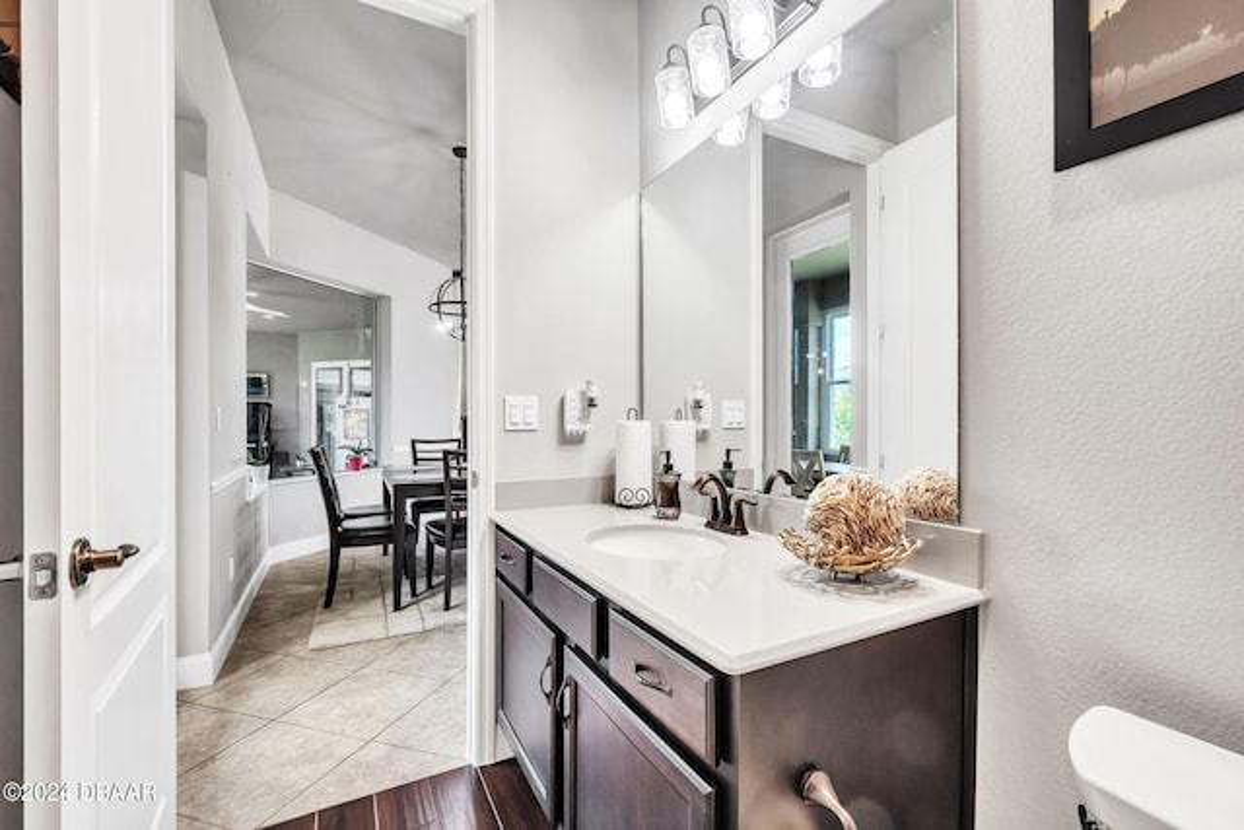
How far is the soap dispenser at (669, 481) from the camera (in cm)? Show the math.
Endpoints: (668, 450), (667, 520)
Physical span: about 22.0 cm
Apparent span = sqrt((668 - 667)^2 + (520 - 450)^2) = 70 px
Focal length: about 550 px
Distance = focal length * physical span / apparent span = 550 * 22.0 / 70 = 172.9 cm
